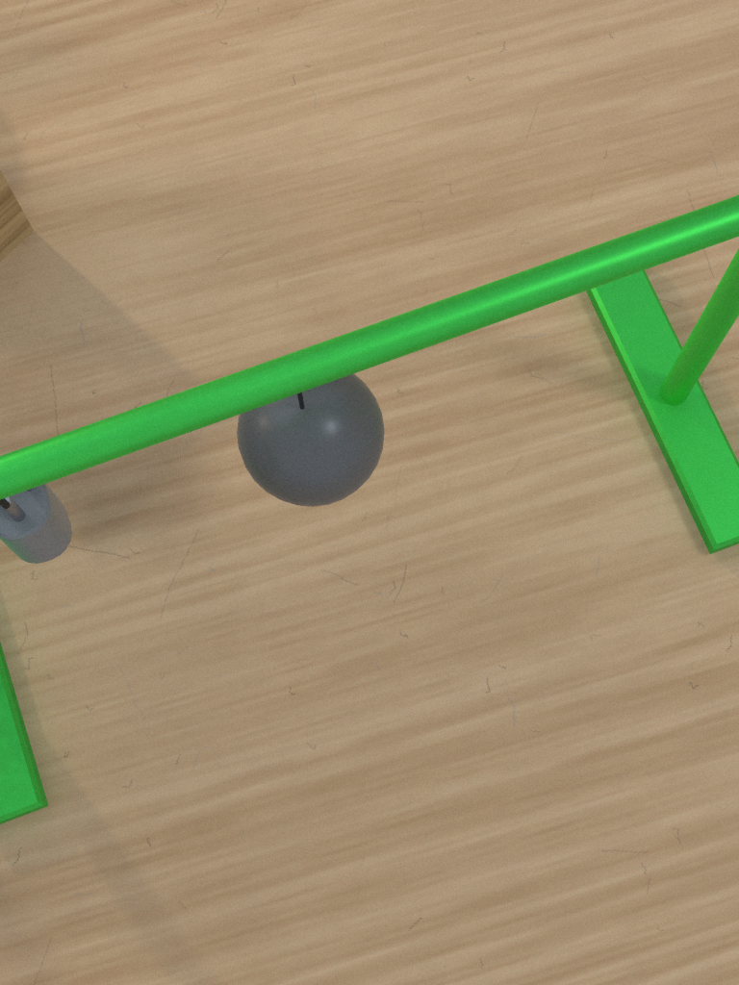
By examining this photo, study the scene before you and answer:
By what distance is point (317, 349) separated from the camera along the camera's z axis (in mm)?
423

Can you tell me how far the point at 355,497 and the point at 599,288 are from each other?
0.541 feet

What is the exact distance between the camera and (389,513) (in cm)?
62.2

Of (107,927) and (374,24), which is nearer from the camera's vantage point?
(107,927)

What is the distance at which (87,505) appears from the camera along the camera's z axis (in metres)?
0.625

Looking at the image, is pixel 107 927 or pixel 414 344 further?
pixel 107 927

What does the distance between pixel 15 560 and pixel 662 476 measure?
0.321m

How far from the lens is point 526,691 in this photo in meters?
0.595

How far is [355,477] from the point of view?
47.2 centimetres

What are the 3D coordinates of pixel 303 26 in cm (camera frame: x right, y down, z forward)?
(-3.7, -26.0, 70.4)

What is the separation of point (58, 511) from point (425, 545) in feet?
0.673

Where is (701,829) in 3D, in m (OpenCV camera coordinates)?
(0.152, 0.154, 0.576)

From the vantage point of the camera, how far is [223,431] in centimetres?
63.5

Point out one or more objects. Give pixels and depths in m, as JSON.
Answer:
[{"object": "ball", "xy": [314, 442], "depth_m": 0.459}]

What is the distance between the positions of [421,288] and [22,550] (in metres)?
0.275

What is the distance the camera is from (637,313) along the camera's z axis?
25.09 inches

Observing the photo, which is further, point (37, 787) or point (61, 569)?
point (61, 569)

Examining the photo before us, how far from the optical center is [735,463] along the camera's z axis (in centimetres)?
61.4
